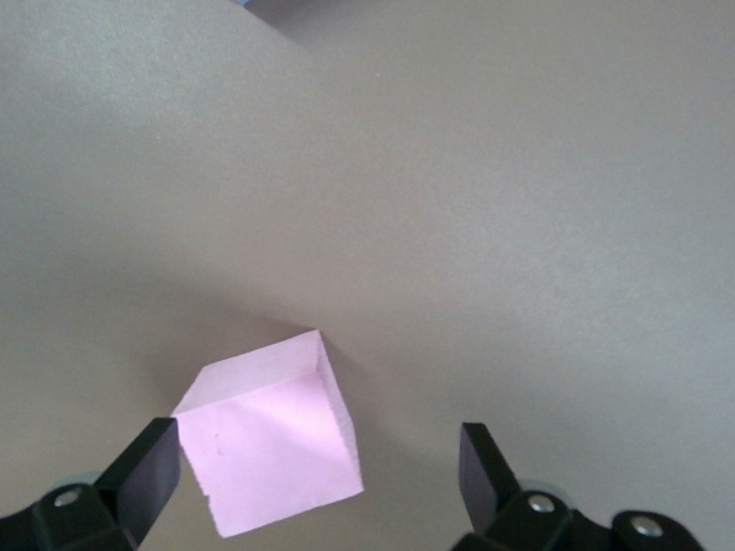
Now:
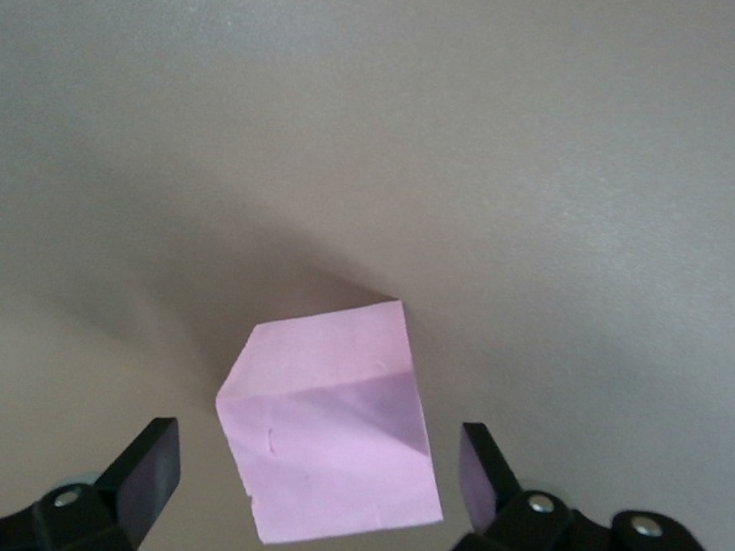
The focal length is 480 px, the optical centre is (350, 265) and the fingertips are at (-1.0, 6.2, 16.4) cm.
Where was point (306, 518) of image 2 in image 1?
[255, 508]
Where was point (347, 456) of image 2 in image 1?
[280, 448]
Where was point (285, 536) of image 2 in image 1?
[240, 527]
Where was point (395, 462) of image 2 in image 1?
[318, 448]
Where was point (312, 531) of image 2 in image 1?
[262, 519]
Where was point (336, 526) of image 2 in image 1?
[280, 511]
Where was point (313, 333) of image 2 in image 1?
[248, 361]
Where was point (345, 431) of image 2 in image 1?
[276, 427]
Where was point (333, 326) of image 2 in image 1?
[263, 354]
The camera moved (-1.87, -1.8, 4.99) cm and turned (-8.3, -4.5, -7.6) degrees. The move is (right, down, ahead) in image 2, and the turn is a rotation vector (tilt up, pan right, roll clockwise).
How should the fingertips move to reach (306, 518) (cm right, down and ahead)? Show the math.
Same point in image 1: (255, 508)
Lens distortion: small
With the camera's turn undone = (255, 508) rotated by (8.3, 4.5, 7.6) degrees = (273, 413)
Shift in y = 413 − 518 = -105 px
Pixels from centre = 413 − 265 = 148 px
Depth = (focal length × move down − pixels from centre × move ahead) ÷ shift = (480 × (-1.8) − 148 × 4.99) ÷ (-105) = (-864 − 738.52) ÷ (-105) = -1602.52 ÷ (-105) = 15.3 cm
Right of the camera = (x − centre x) × depth ÷ focal length = (306 − 350) × 15.3 ÷ 480 = -1.4 cm
Down from the camera = (y − centre y) × depth ÷ focal length = (518 − 265) × 15.3 ÷ 480 = 8.1 cm
Offset = (right, down, depth) − fingertips = (-1.4, 8.1, 15.3) − (-1.0, 6.2, 16.4) = (-0.4, 1.9, -1.1) cm
Between the fingers? maybe
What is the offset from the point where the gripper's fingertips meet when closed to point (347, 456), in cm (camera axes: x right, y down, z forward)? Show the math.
Same point in image 1: (280, 448)
Lens distortion: small
With the camera's turn undone = (280, 448) rotated by (8.3, 4.5, 7.6) degrees = (302, 363)
Shift in y = 363 − 456 = -93 px
Pixels from centre = 363 − 265 = 98 px
Depth = (focal length × move down − pixels from centre × move ahead) ÷ shift = (480 × (-1.8) − 98 × 4.99) ÷ (-93) = (-864 − 489.02) ÷ (-93) = -1353.02 ÷ (-93) = 14.5 cm
Right of the camera = (x − centre x) × depth ÷ focal length = (347 − 350) × 14.5 ÷ 480 = -0.1 cm
Down from the camera = (y − centre y) × depth ÷ focal length = (456 − 265) × 14.5 ÷ 480 = 5.8 cm
Offset = (right, down, depth) − fingertips = (-0.1, 5.8, 14.5) − (-1.0, 6.2, 16.4) = (0.9, -0.4, -1.9) cm
Between the fingers? yes
